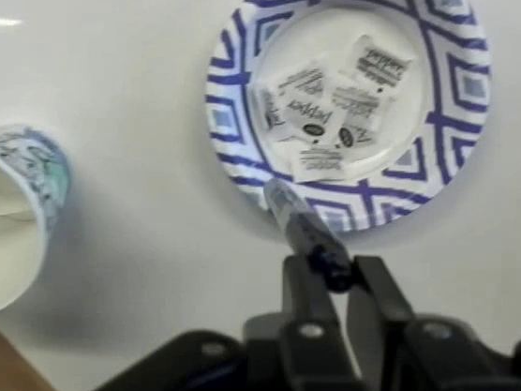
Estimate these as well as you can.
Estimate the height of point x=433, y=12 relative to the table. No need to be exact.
3cm
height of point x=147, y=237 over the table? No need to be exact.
0cm
